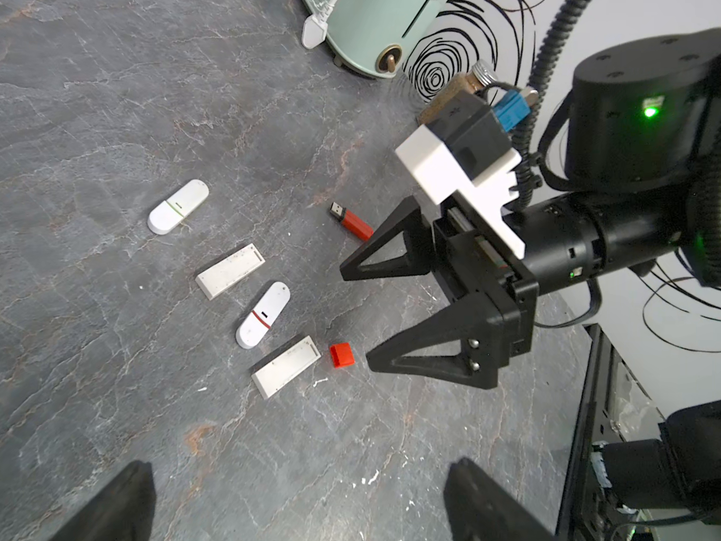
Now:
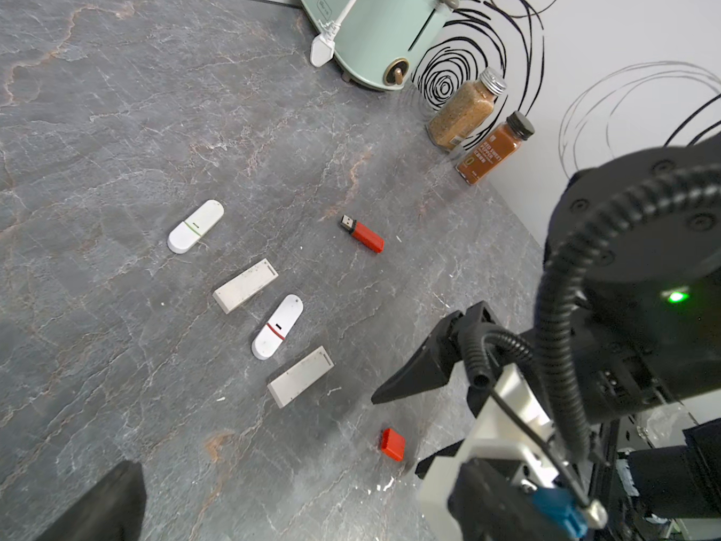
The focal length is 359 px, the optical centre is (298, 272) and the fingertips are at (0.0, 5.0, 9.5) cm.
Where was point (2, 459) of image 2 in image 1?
out of view
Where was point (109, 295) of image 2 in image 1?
[82, 276]
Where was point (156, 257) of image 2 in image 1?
[135, 237]
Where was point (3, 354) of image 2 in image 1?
out of view
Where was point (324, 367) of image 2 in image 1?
[311, 357]
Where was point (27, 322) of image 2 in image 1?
out of view
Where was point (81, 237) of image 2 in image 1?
[52, 212]
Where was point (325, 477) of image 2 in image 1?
[309, 471]
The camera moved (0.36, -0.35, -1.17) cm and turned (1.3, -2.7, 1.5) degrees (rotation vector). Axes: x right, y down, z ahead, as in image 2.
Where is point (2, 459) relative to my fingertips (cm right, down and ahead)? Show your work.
In image 1: out of view, so can't triangulate
Depth ≈ 17.1 cm
Right of the camera ≈ -14.1 cm
Down from the camera ≈ 8.4 cm
From the fingertips = (right, down, depth) − fingertips = (-14.1, 8.4, 17.1) − (0.0, 5.0, 9.5) = (-14.1, 3.4, 7.6) cm
Would closing now pinch that exact spot? no
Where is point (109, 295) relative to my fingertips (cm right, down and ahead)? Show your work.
In image 1: (82, 276)
Lens distortion: small
Corrected for the turn = (82, 276) rotated by (-1.3, 2.7, -1.5) degrees = (105, 289)
Parallax in y = 289 − 295 = -6 px, too small to triangulate
Depth ≈ 23.1 cm
Right of the camera = (x − centre x) × depth ÷ focal length = (109 − 298) × 23.1 ÷ 359 = -12.2 cm
Down from the camera = (y − centre y) × depth ÷ focal length = (295 − 272) × 23.1 ÷ 359 = 1.5 cm
From the fingertips = (right, down, depth) − fingertips = (-12.2, 1.5, 23.1) − (0.0, 5.0, 9.5) = (-12.2, -3.5, 13.6) cm
Would closing now pinch that exact spot? no
